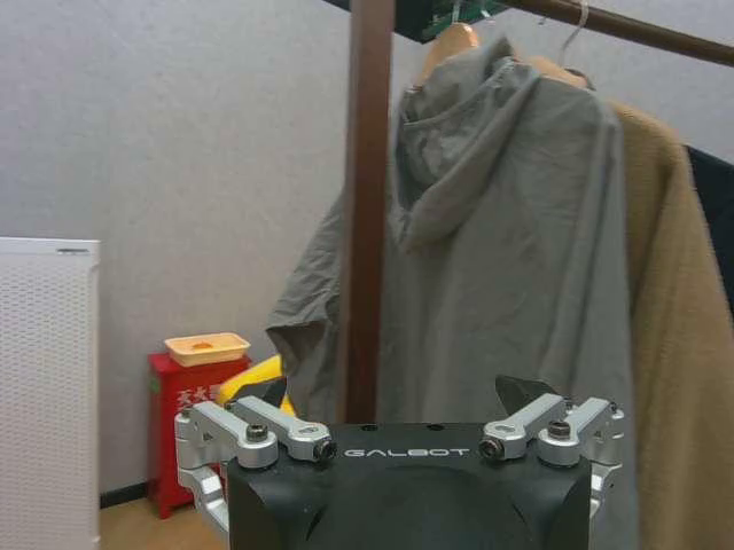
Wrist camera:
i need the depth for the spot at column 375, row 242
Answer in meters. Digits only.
0.433
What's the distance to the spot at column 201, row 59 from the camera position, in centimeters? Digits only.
176.6
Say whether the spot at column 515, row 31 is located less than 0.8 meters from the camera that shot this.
No
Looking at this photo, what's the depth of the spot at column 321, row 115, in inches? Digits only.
83.1
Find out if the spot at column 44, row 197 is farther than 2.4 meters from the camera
No
